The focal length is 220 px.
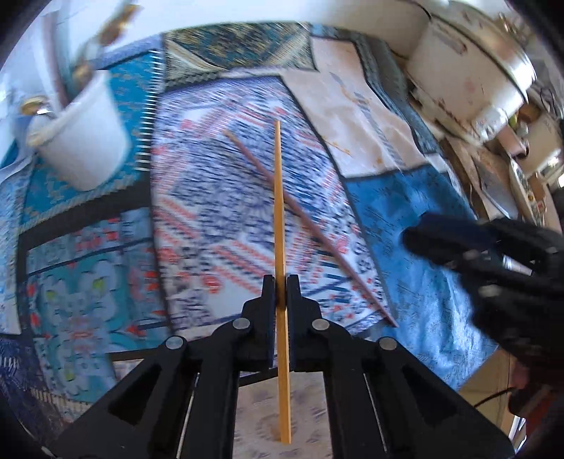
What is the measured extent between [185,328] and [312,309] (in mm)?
98

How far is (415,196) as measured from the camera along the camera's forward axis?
20.4cm

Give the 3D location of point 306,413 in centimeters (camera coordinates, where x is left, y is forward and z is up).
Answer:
(-1.8, 11.9, -14.0)

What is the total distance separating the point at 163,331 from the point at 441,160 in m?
0.389

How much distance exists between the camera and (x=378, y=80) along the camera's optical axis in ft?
0.982

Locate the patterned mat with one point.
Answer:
(416,219)

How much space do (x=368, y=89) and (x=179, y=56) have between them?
1.026 feet

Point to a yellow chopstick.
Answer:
(278, 211)

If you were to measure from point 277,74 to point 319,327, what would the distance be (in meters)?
0.317

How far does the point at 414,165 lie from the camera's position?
8.89 inches

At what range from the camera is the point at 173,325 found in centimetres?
12.9

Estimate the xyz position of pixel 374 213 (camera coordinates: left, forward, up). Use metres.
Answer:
(-0.087, 0.192, 0.014)

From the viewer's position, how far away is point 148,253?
0.144m

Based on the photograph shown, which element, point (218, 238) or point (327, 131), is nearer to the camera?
point (218, 238)

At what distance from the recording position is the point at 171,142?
0.184 metres

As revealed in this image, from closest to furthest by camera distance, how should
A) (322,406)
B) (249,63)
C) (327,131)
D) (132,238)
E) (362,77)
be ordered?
(322,406) < (132,238) < (327,131) < (249,63) < (362,77)

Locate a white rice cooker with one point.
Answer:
[469, 71]

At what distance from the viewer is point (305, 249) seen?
0.168 meters

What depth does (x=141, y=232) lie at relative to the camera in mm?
149

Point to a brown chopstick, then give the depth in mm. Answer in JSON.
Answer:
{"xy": [302, 215], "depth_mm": 176}

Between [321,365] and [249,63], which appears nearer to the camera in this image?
[321,365]
